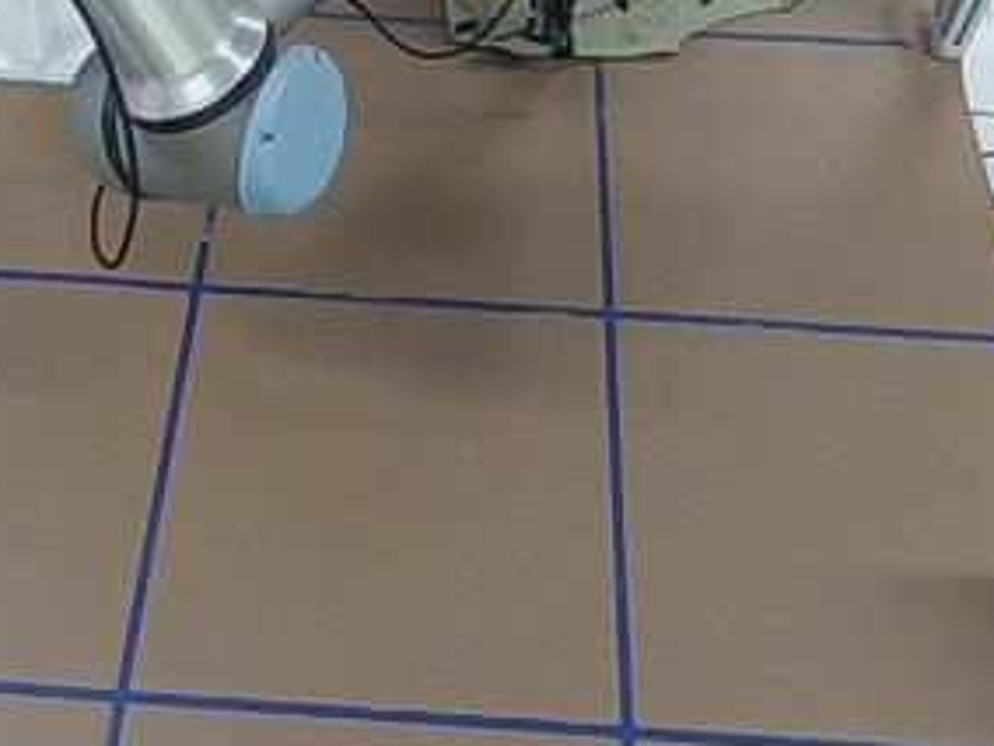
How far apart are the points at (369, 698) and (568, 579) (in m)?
0.196
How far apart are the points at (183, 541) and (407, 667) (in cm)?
21.9
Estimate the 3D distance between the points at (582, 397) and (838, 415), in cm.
23.2
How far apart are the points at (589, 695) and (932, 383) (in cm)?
45.4
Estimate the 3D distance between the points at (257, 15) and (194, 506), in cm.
45.3
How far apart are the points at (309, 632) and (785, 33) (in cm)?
87.7
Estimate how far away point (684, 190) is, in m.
1.337
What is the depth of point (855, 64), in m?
1.445
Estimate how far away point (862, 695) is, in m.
1.028
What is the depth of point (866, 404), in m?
1.184
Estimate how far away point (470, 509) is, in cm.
112.0
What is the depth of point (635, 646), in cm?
104.9
